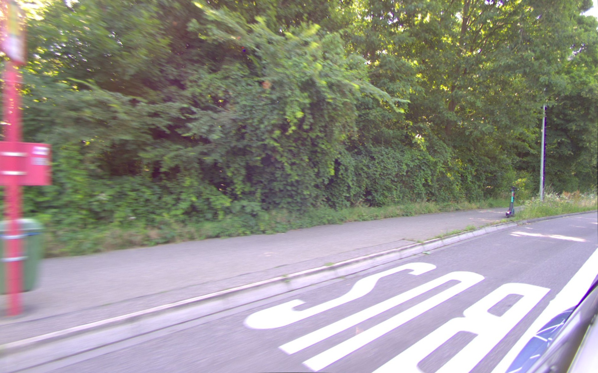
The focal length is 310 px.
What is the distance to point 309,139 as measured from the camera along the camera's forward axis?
1052 centimetres

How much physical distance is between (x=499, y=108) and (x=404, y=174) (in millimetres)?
5915

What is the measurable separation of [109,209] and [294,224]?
4582 mm

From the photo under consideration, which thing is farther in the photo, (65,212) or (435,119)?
(435,119)

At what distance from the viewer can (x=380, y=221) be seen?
34.1ft

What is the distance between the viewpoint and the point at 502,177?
20.8 metres

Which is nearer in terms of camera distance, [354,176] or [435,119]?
[354,176]

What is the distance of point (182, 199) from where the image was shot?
7.50 meters

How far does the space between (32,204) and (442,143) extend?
15760mm

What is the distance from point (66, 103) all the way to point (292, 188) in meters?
5.83

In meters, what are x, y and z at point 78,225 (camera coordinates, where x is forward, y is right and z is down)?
(6.14, -4.30, 0.82)

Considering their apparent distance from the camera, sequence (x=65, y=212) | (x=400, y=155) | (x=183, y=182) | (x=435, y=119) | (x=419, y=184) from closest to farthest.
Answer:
(x=65, y=212)
(x=183, y=182)
(x=400, y=155)
(x=419, y=184)
(x=435, y=119)

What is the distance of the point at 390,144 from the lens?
54.7 feet

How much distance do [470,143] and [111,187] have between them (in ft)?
54.3

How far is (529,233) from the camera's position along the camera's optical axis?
9294mm

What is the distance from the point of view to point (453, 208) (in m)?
15.6

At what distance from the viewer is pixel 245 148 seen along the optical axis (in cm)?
887

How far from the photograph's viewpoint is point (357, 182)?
13.0m

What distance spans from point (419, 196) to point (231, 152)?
10062 millimetres

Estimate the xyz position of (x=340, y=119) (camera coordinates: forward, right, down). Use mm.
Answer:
(9109, 1352, -1810)

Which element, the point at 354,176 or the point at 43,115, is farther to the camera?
the point at 354,176

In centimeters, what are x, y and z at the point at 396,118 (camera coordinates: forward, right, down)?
(1446, 475, -292)

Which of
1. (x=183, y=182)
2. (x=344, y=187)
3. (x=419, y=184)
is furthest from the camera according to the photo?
(x=419, y=184)
